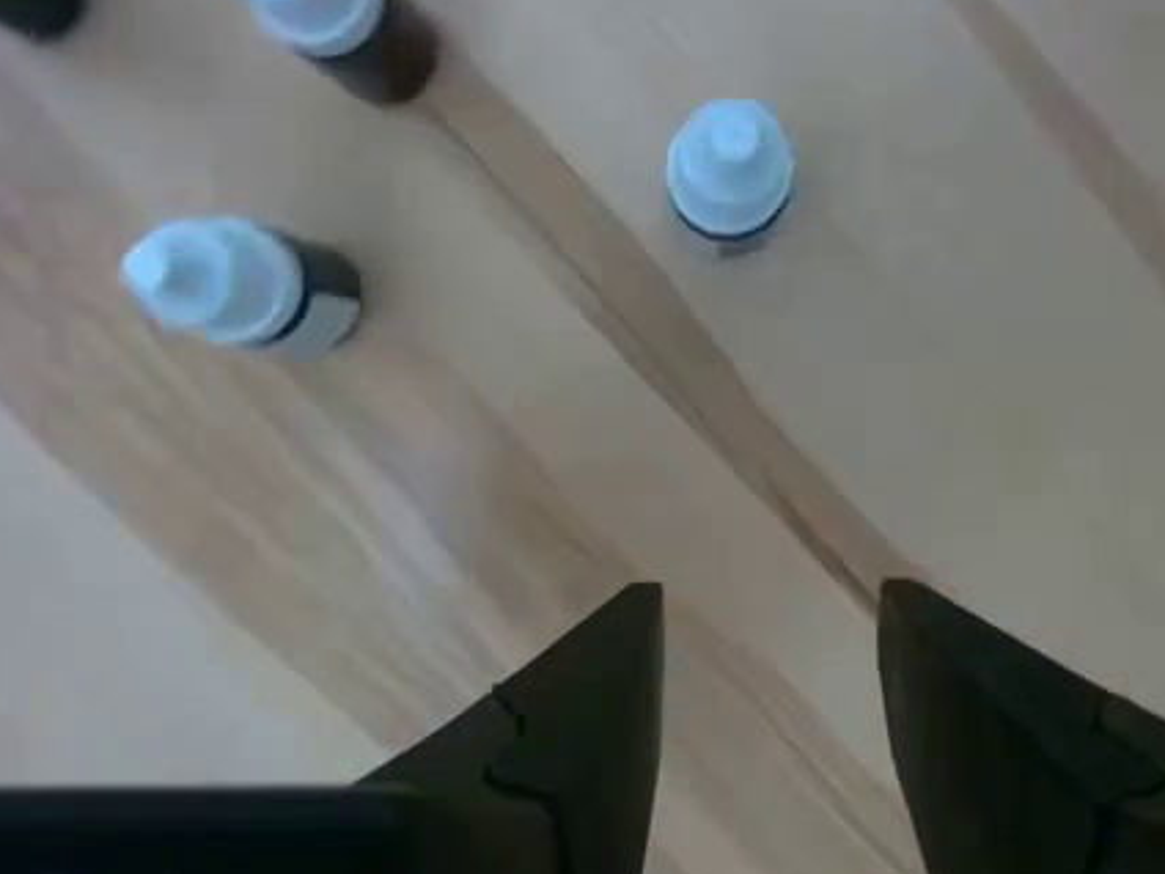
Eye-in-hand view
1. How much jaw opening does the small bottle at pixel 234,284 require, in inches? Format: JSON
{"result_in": 0.7}
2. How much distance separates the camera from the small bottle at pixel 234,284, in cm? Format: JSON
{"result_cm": 12.3}
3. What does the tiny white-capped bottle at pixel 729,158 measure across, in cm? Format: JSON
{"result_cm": 1.9}
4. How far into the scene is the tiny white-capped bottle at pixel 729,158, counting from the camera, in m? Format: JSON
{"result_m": 0.125}
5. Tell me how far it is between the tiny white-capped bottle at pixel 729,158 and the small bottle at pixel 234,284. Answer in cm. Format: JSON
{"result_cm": 7.1}
